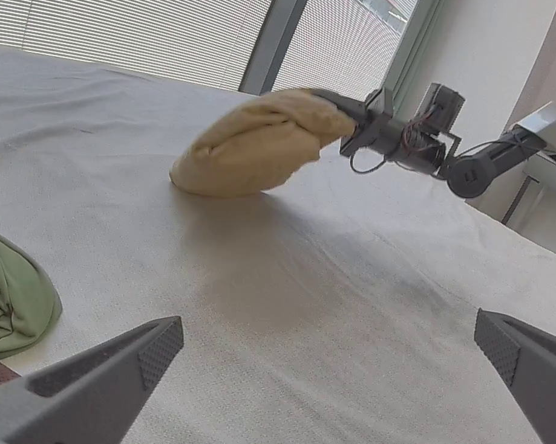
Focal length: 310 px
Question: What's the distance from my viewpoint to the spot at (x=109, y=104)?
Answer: Approximately 25.1 in

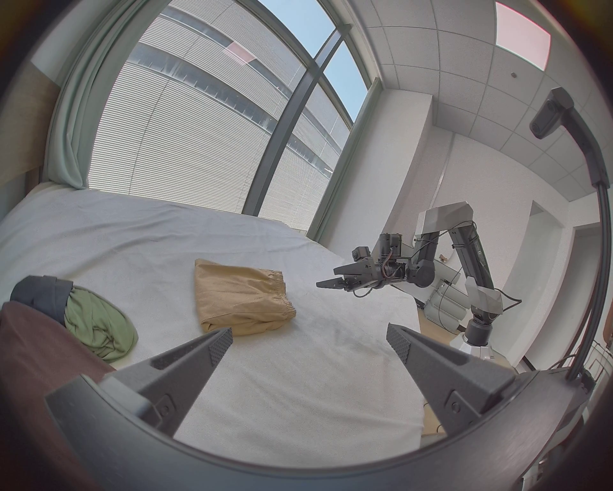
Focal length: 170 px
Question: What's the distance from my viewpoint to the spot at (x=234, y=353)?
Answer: Approximately 9.8 in

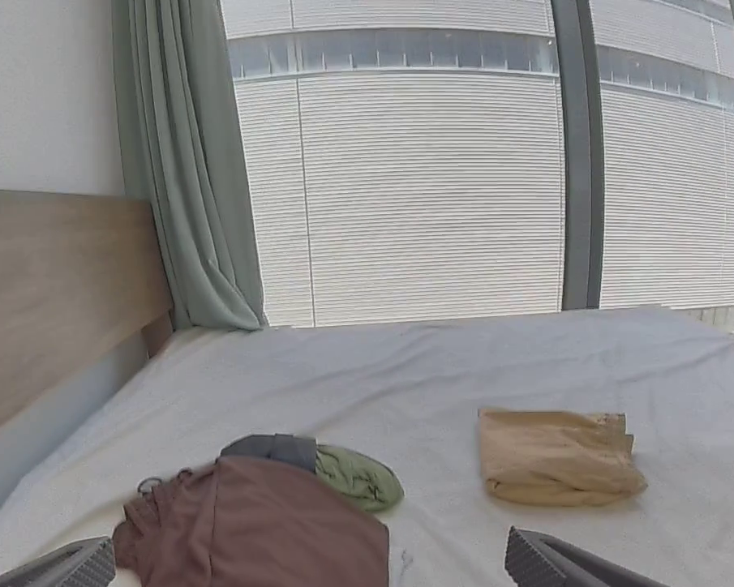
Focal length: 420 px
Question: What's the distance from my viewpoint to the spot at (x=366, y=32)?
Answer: Approximately 57.6 in

